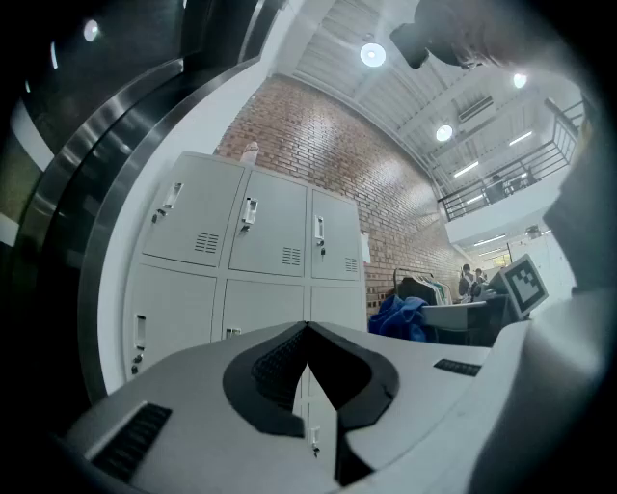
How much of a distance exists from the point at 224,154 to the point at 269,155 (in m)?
0.380

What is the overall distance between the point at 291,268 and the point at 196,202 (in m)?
0.409

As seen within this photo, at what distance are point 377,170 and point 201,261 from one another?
2.478m

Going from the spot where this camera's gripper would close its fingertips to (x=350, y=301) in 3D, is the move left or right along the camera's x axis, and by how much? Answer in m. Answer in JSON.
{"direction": "right", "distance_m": 0.169}

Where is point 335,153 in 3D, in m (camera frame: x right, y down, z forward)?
(0.330, -1.146, 1.593)

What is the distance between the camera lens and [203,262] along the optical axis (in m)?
0.382

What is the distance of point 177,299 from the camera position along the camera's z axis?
0.318 meters

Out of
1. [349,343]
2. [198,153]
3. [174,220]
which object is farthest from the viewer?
[198,153]

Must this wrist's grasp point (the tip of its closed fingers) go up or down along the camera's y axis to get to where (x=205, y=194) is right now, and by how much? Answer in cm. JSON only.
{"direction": "up", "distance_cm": 24.0}

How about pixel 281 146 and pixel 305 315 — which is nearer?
pixel 305 315

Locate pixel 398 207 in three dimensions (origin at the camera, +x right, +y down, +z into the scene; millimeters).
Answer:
(1361, -598, 1974)

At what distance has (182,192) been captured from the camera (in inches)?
15.57

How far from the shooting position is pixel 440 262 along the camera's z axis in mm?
2424

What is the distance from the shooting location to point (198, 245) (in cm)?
38.6

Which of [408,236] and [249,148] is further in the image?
[408,236]

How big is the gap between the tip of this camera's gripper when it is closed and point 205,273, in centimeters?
41.4

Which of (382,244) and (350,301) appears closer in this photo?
(350,301)

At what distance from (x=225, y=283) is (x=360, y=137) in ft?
9.601

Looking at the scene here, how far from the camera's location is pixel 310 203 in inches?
25.19

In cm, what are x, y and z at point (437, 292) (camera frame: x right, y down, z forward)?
(113.4, 40.5, 101.3)

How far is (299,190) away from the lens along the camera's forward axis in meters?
0.628

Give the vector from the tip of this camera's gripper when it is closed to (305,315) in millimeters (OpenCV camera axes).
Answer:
(-22, 189, 374)

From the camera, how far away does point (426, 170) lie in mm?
4230

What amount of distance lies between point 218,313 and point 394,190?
2.654 m

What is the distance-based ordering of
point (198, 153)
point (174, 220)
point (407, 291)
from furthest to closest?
point (407, 291)
point (198, 153)
point (174, 220)

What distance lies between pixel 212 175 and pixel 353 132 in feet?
8.573

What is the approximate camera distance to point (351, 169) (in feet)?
5.366
